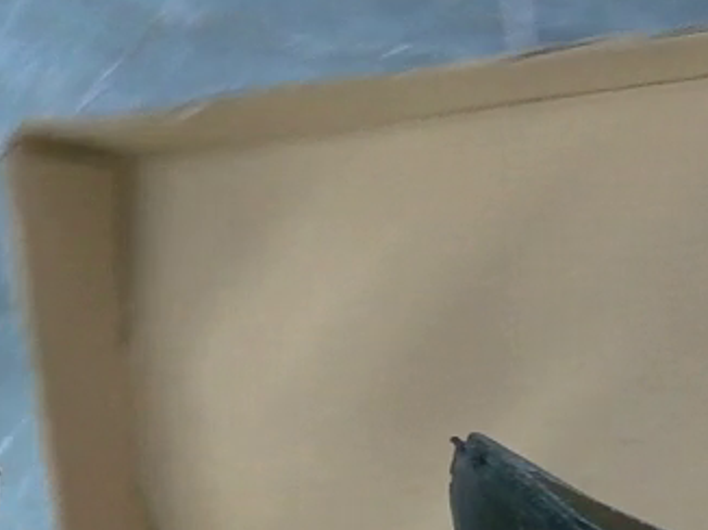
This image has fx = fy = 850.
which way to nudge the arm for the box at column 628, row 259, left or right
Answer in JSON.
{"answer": "right"}
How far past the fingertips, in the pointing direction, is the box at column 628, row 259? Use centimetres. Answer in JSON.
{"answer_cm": 9.6}
